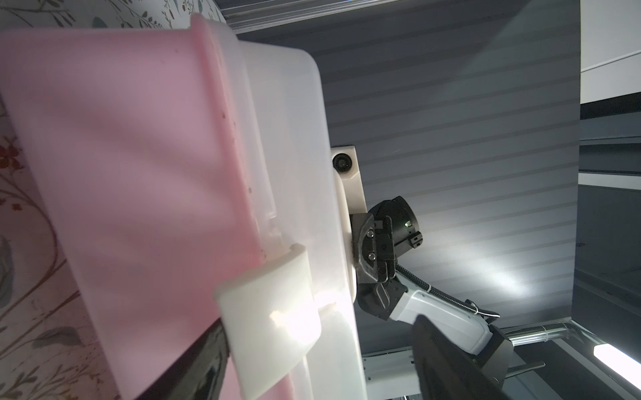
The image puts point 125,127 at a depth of eight centimetres.
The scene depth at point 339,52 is sixty-one centimetres.
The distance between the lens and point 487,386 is six centimetres.
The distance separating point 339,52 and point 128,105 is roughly sixty-four centimetres.
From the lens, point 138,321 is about ten centimetres away.
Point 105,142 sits eight centimetres from the camera.
